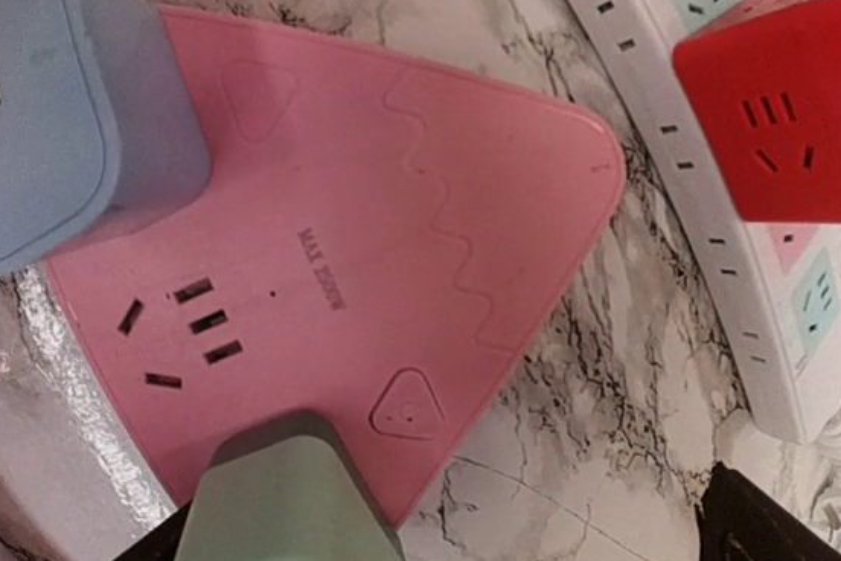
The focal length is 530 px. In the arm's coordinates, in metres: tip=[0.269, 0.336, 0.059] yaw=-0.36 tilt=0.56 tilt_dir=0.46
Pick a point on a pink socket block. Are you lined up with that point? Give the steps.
Pink socket block: at (401, 212)
Where the gripper would land: (388, 436)
Gap right in the picture ~ -0.009 m (as if seen from straight overhead; perspective puts the point's pixel right of the landing spot)
Gap up in the picture ~ 0.060 m
Picture right, in the arm's axes = (cos(yaw), sin(yaw)) = (cos(-0.36), sin(-0.36)) = (0.936, -0.352)
Picture up, in the arm's axes = (-sin(yaw), cos(yaw)) = (0.352, 0.936)
Move = gap right * picture right + gap up * picture up = -0.009 * (0.936, -0.352) + 0.060 * (0.352, 0.936) = (0.013, 0.059) m
Target = tip + move = (0.269, 0.336) + (0.013, 0.059) = (0.282, 0.395) m
Distance to move = sqrt(0.013**2 + 0.059**2) = 0.060 m
Lined up (within 0.02 m)? 0.060 >= 0.02, so no
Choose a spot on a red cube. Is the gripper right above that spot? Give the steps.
Red cube: at (814, 86)
Where the gripper would land: (388, 436)
Gap right in the picture ~ 0.080 m
Gap up in the picture ~ 0.090 m
Picture right, in the arm's axes = (cos(yaw), sin(yaw)) = (cos(-0.36), sin(-0.36)) = (0.936, -0.352)
Picture up, in the arm's axes = (-sin(yaw), cos(yaw)) = (0.352, 0.936)
Move = gap right * picture right + gap up * picture up = 0.080 * (0.936, -0.352) + 0.090 * (0.352, 0.936) = (0.107, 0.056) m
Target = tip + move = (0.269, 0.336) + (0.107, 0.056) = (0.376, 0.392) m
Distance to move = sqrt(0.107**2 + 0.056**2) = 0.121 m
Lined up (within 0.02 m)? 0.121 >= 0.02, so no
